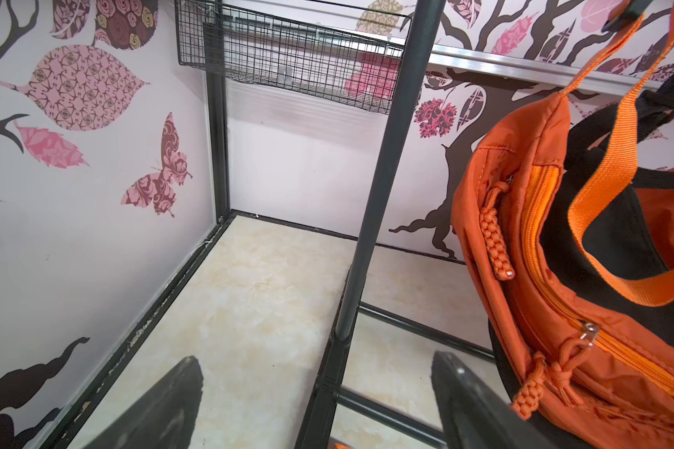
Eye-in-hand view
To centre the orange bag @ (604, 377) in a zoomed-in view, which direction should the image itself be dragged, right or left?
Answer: left
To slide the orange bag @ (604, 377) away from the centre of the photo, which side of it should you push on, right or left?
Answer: left
